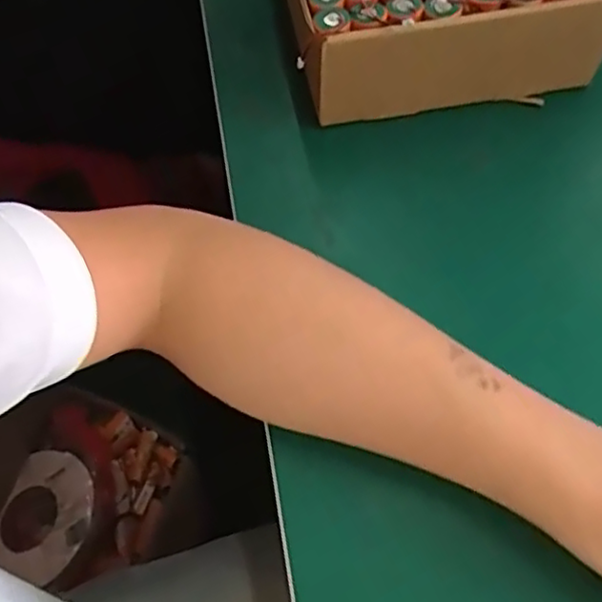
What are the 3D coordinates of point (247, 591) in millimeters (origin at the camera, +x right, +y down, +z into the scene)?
(-35, 180, 424)

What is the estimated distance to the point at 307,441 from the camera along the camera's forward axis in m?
0.323

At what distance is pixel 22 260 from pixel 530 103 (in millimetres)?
328

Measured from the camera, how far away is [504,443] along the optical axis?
28.3cm

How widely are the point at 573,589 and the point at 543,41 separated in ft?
0.935

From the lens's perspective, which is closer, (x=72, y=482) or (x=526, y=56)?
(x=526, y=56)

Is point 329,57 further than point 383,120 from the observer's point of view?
No

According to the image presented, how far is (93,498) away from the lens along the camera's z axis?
0.814 m

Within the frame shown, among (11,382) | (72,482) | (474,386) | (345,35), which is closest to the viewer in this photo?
(11,382)

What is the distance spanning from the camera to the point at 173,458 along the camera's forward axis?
91.1 centimetres

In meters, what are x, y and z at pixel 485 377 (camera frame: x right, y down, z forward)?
(0.080, 0.032, 0.295)

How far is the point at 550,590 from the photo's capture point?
0.952 ft

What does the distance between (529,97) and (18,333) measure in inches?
13.32

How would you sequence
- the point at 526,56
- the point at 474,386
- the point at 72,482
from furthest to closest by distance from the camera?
the point at 72,482, the point at 526,56, the point at 474,386

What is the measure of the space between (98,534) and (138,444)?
0.400 feet

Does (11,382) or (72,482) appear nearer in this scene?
(11,382)

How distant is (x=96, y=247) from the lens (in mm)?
304

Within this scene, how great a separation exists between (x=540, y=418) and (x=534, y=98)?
228 mm

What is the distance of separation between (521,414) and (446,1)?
8.85 inches

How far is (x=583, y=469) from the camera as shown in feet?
0.900

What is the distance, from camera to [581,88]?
0.422 metres

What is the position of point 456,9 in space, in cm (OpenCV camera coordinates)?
(8.7, -16.4, 35.8)

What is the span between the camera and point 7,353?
248mm
